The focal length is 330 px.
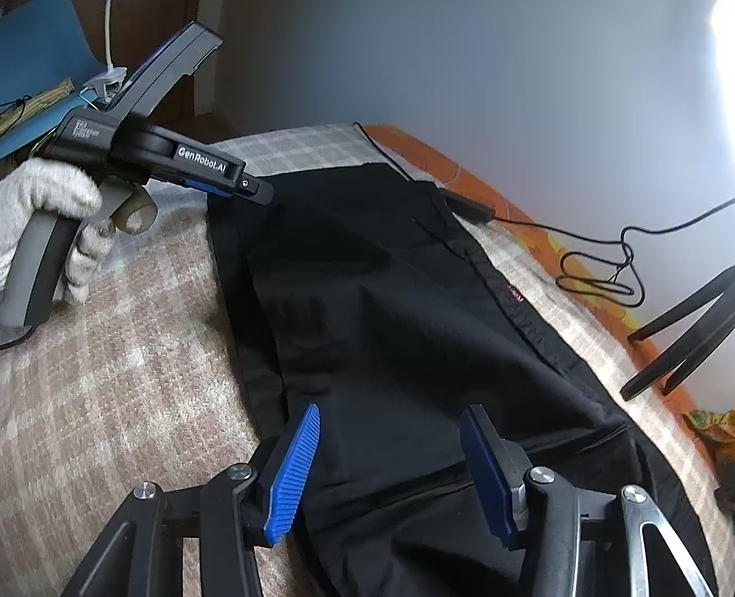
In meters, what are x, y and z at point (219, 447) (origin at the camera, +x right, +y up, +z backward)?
(-0.076, -0.075, -0.149)

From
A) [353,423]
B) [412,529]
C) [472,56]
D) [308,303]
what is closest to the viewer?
[412,529]

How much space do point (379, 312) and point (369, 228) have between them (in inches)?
3.81

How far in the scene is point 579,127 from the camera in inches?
11.09

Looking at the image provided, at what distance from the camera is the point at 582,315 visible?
27.2 centimetres

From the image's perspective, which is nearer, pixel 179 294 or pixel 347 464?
pixel 347 464

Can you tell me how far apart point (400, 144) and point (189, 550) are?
1.619 feet

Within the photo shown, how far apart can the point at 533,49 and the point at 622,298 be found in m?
0.31

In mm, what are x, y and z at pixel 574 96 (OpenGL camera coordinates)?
(223, 224, -269)

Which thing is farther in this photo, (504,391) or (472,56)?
(472,56)

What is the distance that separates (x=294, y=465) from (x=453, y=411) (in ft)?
0.37

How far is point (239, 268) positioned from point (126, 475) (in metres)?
0.15

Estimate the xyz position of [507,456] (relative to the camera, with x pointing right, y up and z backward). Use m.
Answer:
(0.037, -0.042, -0.078)

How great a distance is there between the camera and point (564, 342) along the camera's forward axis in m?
0.23

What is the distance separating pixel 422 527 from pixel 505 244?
27.0cm

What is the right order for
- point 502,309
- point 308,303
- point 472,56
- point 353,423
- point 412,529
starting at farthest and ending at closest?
point 472,56, point 502,309, point 308,303, point 353,423, point 412,529

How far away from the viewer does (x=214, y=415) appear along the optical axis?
0.523 feet

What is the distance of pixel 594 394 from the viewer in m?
0.20

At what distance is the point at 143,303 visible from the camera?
0.630 ft

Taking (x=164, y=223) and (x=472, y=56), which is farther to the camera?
(x=472, y=56)

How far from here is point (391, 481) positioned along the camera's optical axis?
5.56 inches

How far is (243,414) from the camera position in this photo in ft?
0.54

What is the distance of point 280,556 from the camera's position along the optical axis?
0.12 metres
